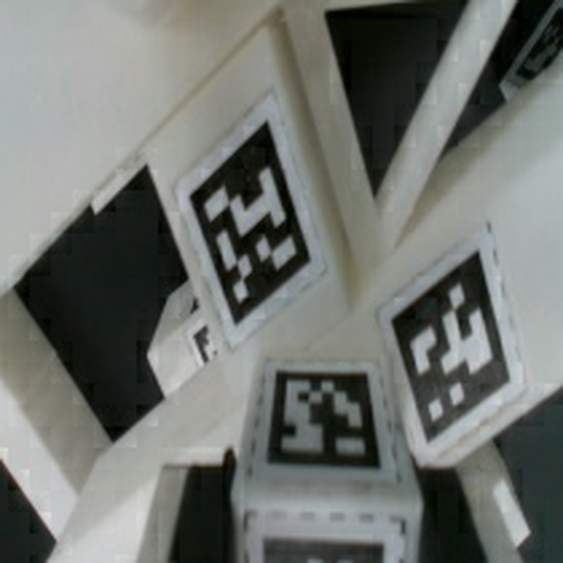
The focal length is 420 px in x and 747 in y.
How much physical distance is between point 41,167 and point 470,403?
0.335 feet

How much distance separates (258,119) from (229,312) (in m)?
0.03

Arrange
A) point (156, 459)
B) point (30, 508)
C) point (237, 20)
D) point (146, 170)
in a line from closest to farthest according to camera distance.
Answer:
point (237, 20) → point (156, 459) → point (146, 170) → point (30, 508)

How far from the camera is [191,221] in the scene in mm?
95

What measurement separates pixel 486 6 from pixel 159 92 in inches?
2.73

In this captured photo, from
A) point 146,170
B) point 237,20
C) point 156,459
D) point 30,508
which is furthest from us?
point 30,508

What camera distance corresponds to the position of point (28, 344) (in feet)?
0.68

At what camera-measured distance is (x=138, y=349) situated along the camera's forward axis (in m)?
0.21

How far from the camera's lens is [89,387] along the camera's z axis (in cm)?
22.3

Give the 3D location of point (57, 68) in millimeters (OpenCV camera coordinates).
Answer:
(-47, -25, 90)

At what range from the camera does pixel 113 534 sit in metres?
0.12

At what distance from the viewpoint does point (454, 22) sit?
0.17 meters

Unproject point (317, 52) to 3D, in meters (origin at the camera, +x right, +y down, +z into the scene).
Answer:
(0.008, -0.028, 0.093)

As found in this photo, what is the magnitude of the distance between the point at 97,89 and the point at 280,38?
0.04m

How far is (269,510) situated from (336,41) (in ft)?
0.46

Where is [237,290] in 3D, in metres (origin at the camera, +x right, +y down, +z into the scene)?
(-0.010, 0.001, 0.098)

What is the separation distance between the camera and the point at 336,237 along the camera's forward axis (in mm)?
96

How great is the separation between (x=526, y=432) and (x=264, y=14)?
0.19m

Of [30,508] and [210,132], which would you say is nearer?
[210,132]

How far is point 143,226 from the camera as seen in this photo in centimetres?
20.3

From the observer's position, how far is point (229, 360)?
10.1 centimetres

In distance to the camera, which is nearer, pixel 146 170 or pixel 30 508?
pixel 146 170
